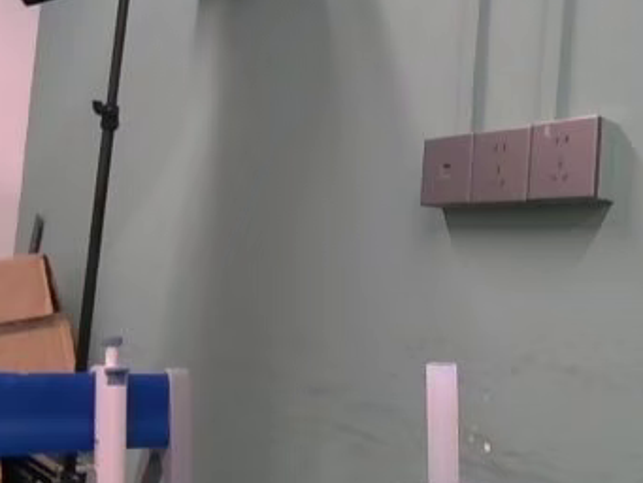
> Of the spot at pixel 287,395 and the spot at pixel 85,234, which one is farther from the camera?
The spot at pixel 85,234
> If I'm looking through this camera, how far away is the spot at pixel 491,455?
0.86 m
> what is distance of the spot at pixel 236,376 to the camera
1.34 m
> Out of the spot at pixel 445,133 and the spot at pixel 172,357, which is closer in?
The spot at pixel 445,133
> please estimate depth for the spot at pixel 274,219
1.29 m
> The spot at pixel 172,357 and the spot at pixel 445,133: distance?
0.84 m
